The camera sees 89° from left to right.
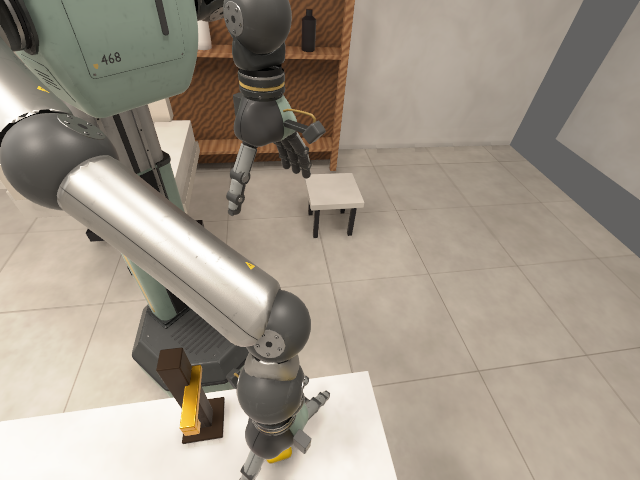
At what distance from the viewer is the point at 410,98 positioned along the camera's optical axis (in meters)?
2.740

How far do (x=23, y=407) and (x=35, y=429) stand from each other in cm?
106.8

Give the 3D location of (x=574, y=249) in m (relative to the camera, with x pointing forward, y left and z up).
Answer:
(2.197, -1.720, -0.064)

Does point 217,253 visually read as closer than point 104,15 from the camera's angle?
Yes

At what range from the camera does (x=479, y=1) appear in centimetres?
231.9

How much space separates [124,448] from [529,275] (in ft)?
7.143

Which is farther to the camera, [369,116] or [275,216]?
[369,116]

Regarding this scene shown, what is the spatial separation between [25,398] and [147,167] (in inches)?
46.66

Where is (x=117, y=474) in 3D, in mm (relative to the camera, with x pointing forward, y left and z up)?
(539, 336, -389)

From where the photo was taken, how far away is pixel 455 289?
1.887m

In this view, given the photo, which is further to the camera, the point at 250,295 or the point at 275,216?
the point at 275,216

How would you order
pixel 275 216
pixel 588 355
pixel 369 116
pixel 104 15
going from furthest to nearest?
pixel 369 116
pixel 275 216
pixel 588 355
pixel 104 15

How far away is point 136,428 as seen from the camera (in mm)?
589

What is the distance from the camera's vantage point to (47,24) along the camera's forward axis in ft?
1.599

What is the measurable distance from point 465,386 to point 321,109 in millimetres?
2045

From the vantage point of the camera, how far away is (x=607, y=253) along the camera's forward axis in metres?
2.189

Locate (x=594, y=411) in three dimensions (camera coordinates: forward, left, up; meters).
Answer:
(1.442, -1.217, -0.761)

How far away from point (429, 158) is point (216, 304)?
2.975 metres

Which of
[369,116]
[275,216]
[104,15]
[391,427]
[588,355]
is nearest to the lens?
[104,15]

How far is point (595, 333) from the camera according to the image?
1.732 meters

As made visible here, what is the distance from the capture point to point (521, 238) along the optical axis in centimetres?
224.4

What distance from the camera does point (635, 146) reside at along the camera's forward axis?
268.4cm

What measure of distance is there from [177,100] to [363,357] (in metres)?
2.077
